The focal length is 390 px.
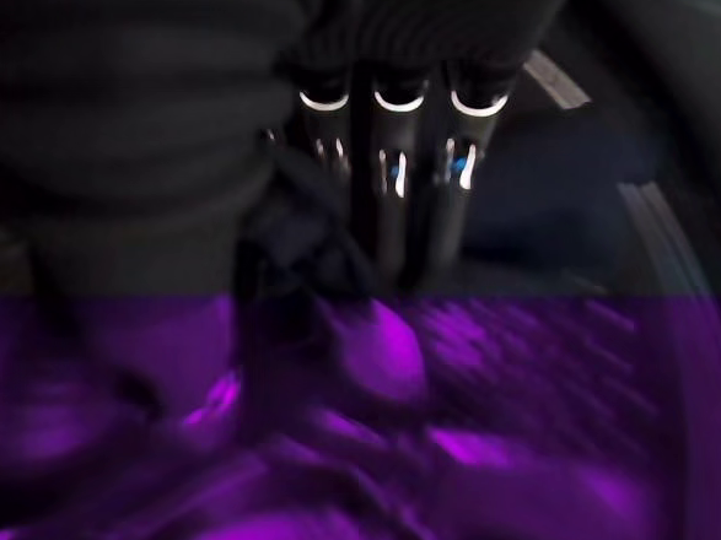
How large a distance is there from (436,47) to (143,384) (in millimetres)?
87

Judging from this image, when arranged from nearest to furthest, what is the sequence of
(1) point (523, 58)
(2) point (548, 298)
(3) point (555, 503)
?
1. (1) point (523, 58)
2. (3) point (555, 503)
3. (2) point (548, 298)

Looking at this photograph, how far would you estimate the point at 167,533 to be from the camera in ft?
0.250

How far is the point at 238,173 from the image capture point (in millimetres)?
63

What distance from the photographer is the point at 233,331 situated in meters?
0.085

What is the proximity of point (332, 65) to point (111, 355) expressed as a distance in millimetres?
69

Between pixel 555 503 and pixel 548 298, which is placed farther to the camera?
pixel 548 298

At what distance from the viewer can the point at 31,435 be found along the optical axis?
3.20 inches

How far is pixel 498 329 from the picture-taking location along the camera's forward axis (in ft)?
0.389

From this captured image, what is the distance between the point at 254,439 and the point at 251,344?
24 mm

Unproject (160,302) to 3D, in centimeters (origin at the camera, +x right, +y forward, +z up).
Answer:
(-3.9, 7.3, -0.6)

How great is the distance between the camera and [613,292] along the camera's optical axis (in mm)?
133

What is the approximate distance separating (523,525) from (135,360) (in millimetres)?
94

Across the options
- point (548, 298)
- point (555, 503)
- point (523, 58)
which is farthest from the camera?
point (548, 298)

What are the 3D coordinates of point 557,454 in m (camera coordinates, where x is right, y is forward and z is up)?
(0.050, 0.100, -0.047)

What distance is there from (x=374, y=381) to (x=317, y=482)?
0.093 ft

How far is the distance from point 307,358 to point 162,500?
0.044m

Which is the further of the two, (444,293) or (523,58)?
(444,293)

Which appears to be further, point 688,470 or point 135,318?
point 688,470

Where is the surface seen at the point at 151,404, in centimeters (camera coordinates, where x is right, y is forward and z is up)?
(-4.9, 8.9, -3.2)

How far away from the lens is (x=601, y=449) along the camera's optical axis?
103mm

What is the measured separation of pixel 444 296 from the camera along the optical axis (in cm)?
11.7

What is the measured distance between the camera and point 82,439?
84 mm
